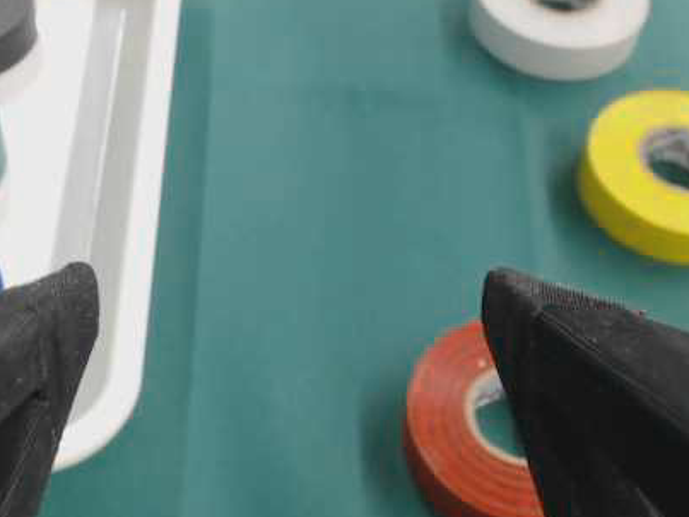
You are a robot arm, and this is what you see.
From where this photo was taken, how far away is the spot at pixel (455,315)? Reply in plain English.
I'd say 392 millimeters.

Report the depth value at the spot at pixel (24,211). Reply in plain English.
It's about 398 millimeters away.

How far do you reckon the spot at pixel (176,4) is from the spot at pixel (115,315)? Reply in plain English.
The distance is about 144 millimeters.

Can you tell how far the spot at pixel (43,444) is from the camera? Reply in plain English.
Maybe 139 millimeters.

